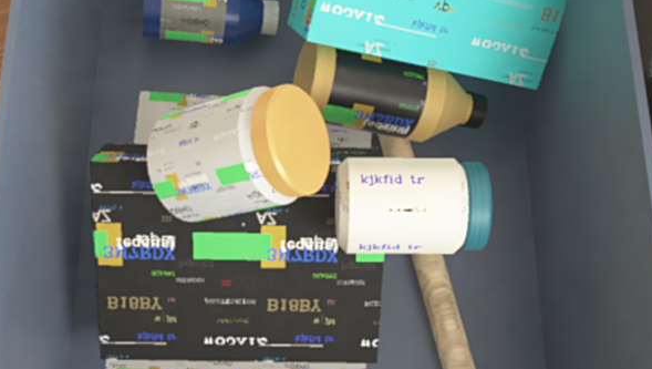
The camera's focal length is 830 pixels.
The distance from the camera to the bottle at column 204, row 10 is 716 mm.
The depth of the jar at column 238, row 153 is 479 mm.
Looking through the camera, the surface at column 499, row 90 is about 768 mm away.
